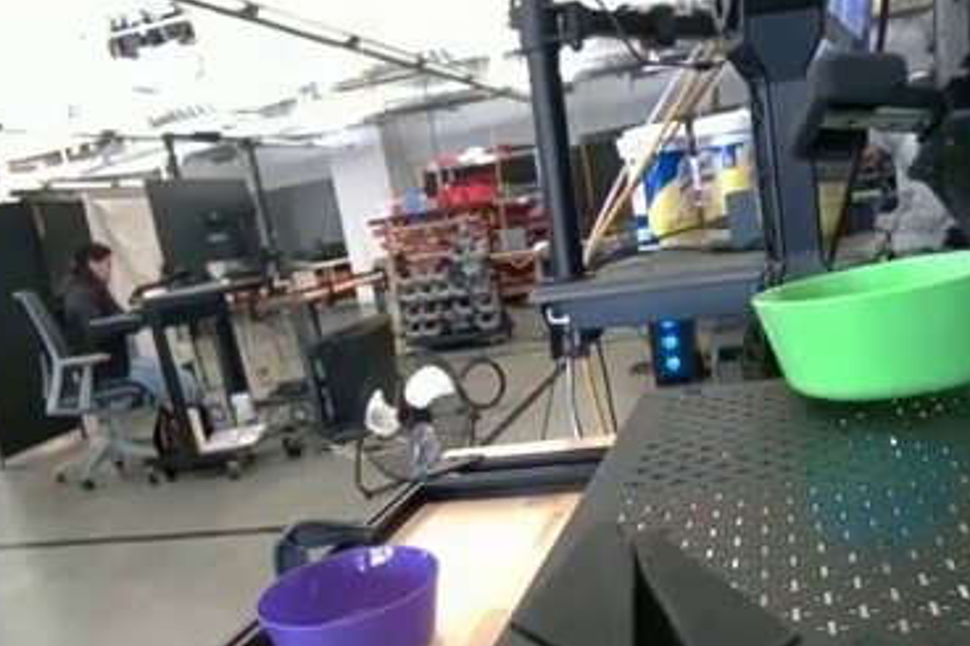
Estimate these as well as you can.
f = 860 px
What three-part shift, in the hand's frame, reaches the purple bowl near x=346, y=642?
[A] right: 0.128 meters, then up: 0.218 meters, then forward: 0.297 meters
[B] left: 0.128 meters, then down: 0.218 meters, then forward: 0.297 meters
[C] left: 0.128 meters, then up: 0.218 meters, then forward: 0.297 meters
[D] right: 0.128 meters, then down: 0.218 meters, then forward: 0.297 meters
B
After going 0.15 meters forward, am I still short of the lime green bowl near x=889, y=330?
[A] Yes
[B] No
A
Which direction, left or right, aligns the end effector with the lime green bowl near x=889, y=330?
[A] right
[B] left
A
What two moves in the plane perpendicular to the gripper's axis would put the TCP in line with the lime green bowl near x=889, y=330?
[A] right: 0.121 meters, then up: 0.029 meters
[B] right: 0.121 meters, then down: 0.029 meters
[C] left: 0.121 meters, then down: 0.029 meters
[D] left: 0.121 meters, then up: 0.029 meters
B
